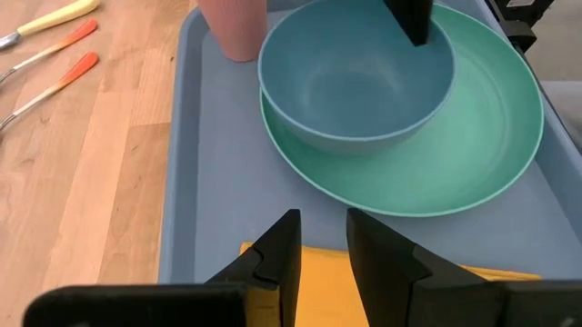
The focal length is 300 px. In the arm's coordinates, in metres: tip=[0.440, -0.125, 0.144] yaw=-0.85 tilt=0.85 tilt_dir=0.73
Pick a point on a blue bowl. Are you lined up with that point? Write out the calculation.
Blue bowl: at (354, 86)
Where the gripper would land if lowered vertically: (310, 273)
Error right in the picture ≈ 0.048 m
Error up in the picture ≈ 0.172 m
Picture right, in the arm's axes = (cos(yaw), sin(yaw)) = (cos(-0.85), sin(-0.85)) = (0.660, -0.751)
Picture up, in the arm's axes = (-sin(yaw), cos(yaw)) = (0.751, 0.660)
Move = error right · picture right + error up · picture up = 0.048 · (0.660, -0.751) + 0.172 · (0.751, 0.660) = (0.161, 0.077) m
Goal = tip + move = (0.440, -0.125) + (0.161, 0.077) = (0.601, -0.048) m
Distance to move = √(0.161² + 0.077²) = 0.178 m
Lined up (within 0.02 m)? 0.178 ≥ 0.02, so no
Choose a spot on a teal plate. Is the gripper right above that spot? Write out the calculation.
Teal plate: at (473, 173)
Where the gripper would land if lowered vertically: (310, 273)
Error right in the picture ≈ 0.148 m
Error up in the picture ≈ 0.083 m
Picture right, in the arm's axes = (cos(yaw), sin(yaw)) = (cos(-0.85), sin(-0.85)) = (0.660, -0.751)
Picture up, in the arm's axes = (-sin(yaw), cos(yaw)) = (0.751, 0.660)
Move = error right · picture right + error up · picture up = 0.148 · (0.660, -0.751) + 0.083 · (0.751, 0.660) = (0.160, -0.056) m
Goal = tip + move = (0.440, -0.125) + (0.160, -0.056) = (0.600, -0.181) m
Distance to move = √(0.160² + (-0.056)²) = 0.170 m
Lined up (within 0.02 m)? 0.170 ≥ 0.02, so no
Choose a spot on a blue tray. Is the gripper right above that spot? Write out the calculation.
Blue tray: at (194, 173)
Where the gripper would land if lowered vertically: (310, 273)
Error right in the picture ≈ -0.107 m
Error up in the picture ≈ 0.092 m
Picture right, in the arm's axes = (cos(yaw), sin(yaw)) = (cos(-0.85), sin(-0.85)) = (0.660, -0.751)
Picture up, in the arm's axes = (-sin(yaw), cos(yaw)) = (0.751, 0.660)
Move = error right · picture right + error up · picture up = -0.107 · (0.660, -0.751) + 0.092 · (0.751, 0.660) = (-0.002, 0.141) m
Goal = tip + move = (0.440, -0.125) + (-0.002, 0.141) = (0.438, 0.016) m
Distance to move = √((-0.002)² + 0.141²) = 0.141 m
Lined up (within 0.02 m)? 0.141 ≥ 0.02, so no
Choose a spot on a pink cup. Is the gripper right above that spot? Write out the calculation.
Pink cup: at (235, 26)
Where the gripper would land if lowered vertically: (310, 273)
Error right in the picture ≈ -0.072 m
Error up in the picture ≈ 0.235 m
Picture right, in the arm's axes = (cos(yaw), sin(yaw)) = (cos(-0.85), sin(-0.85)) = (0.660, -0.751)
Picture up, in the arm's axes = (-sin(yaw), cos(yaw)) = (0.751, 0.660)
Move = error right · picture right + error up · picture up = -0.072 · (0.660, -0.751) + 0.235 · (0.751, 0.660) = (0.129, 0.209) m
Goal = tip + move = (0.440, -0.125) + (0.129, 0.209) = (0.569, 0.084) m
Distance to move = √(0.129² + 0.209²) = 0.246 m
Lined up (within 0.02 m)? 0.246 ≥ 0.02, so no
